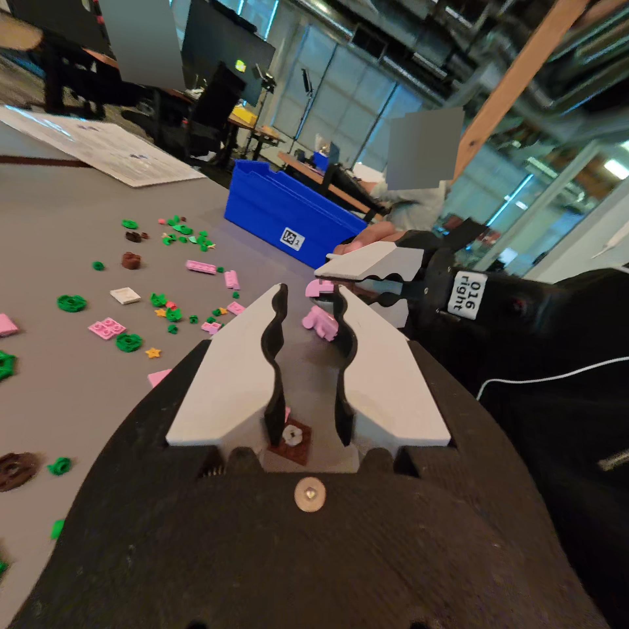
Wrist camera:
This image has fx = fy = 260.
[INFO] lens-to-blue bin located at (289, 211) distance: 0.474 meters
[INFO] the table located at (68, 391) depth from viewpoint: 0.162 meters
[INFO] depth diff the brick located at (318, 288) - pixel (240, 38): -4.538 meters
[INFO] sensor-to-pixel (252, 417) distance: 0.068 meters
